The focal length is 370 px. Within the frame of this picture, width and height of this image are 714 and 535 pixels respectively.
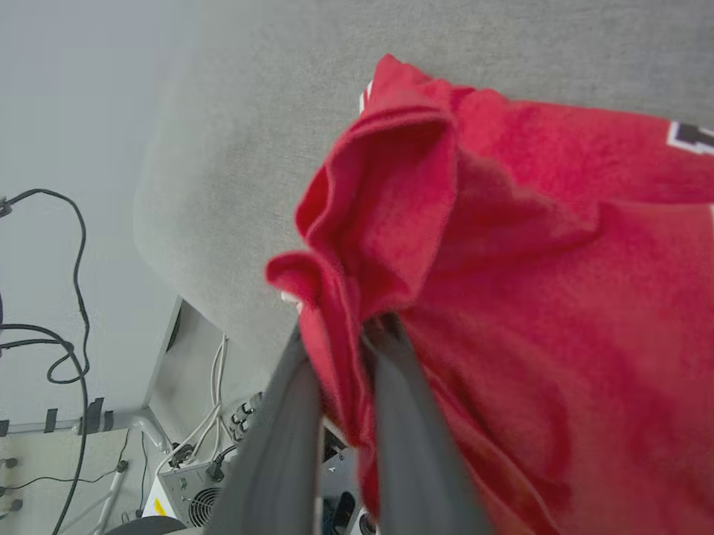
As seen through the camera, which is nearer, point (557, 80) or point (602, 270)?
point (602, 270)

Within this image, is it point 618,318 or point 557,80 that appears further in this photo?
point 557,80

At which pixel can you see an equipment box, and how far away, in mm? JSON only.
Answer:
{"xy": [189, 484], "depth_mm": 924}

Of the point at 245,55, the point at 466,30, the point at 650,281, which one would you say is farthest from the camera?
the point at 245,55

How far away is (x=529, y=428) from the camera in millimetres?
128

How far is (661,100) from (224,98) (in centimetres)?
35.8

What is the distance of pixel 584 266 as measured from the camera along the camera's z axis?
127 mm

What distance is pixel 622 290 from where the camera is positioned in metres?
0.120

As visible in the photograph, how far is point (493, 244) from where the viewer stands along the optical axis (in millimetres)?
134

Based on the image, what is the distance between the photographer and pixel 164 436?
1239mm

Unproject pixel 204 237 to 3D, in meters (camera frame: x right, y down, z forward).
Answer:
(-0.148, -0.030, 0.349)

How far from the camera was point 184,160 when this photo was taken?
1.342 ft

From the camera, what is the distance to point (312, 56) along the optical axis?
27.7 centimetres

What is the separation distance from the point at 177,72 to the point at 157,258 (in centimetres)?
26.1

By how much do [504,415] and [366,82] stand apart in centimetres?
20.6

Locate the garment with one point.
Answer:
[390,224]

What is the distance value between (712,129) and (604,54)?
5.2 cm

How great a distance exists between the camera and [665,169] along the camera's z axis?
0.126m

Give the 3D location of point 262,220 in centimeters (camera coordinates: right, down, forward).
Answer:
(-7.6, -3.8, 28.9)
